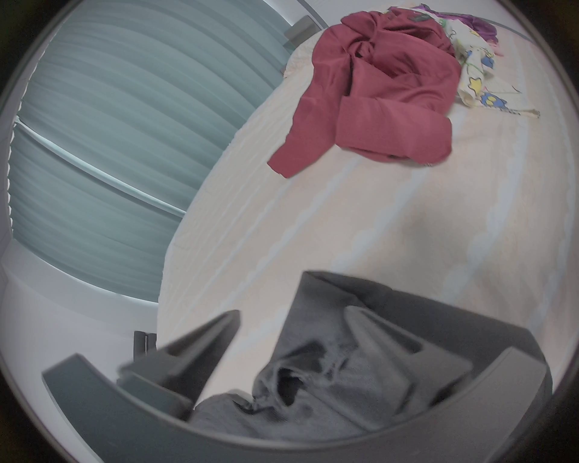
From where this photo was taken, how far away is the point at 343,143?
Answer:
0.164 m, roughly.
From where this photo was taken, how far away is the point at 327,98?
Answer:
0.151 m, roughly.
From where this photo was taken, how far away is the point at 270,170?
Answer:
0.300 m, roughly.
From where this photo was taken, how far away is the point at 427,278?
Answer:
0.085 m, roughly.
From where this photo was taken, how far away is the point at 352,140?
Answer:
0.149 m, roughly.
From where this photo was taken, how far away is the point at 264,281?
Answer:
0.195 m, roughly.
